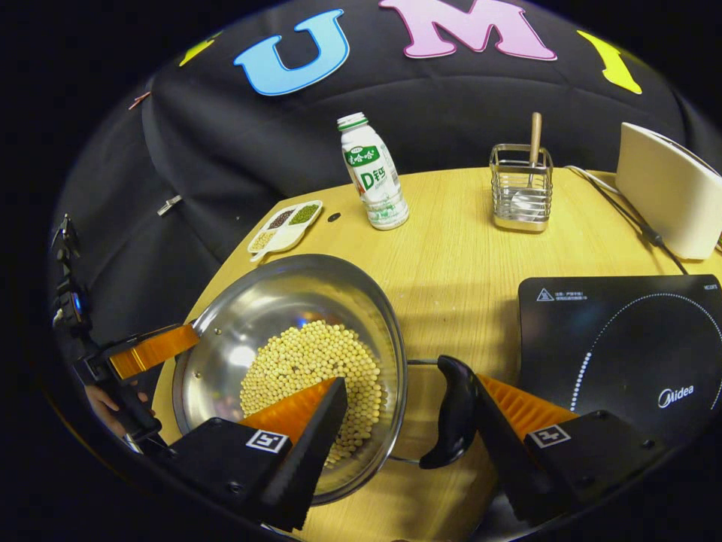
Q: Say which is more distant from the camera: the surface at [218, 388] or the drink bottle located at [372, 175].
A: The drink bottle located at [372, 175].
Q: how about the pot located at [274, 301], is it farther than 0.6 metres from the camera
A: No.
